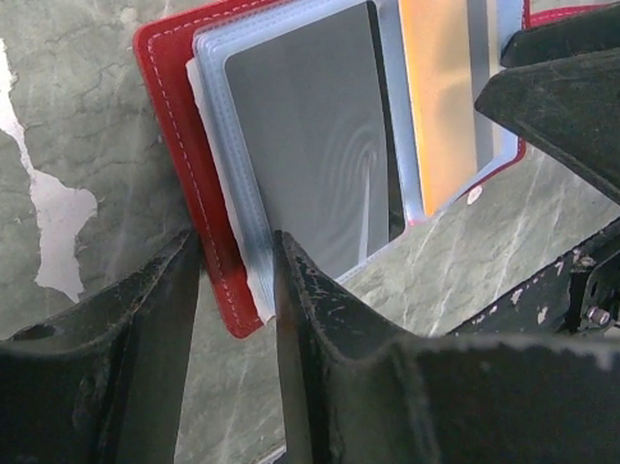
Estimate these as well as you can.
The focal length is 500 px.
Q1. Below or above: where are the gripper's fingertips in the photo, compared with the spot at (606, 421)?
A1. above

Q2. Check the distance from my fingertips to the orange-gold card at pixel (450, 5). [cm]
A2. 10.2

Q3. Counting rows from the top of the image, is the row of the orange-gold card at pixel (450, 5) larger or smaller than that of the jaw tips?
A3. smaller

